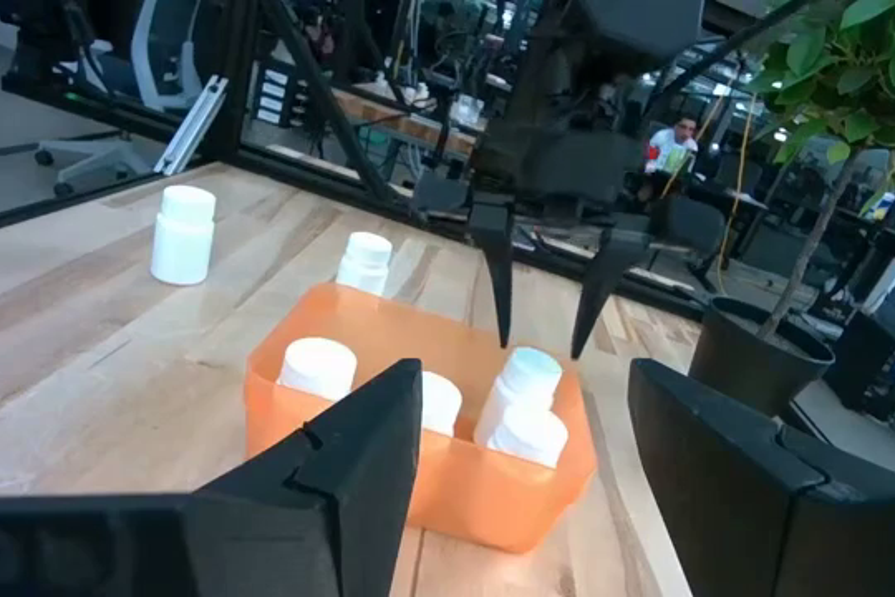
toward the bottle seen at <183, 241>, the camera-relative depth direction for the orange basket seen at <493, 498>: farther
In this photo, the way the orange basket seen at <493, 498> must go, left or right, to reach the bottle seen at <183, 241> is left.
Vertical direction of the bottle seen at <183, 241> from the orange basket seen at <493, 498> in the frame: up
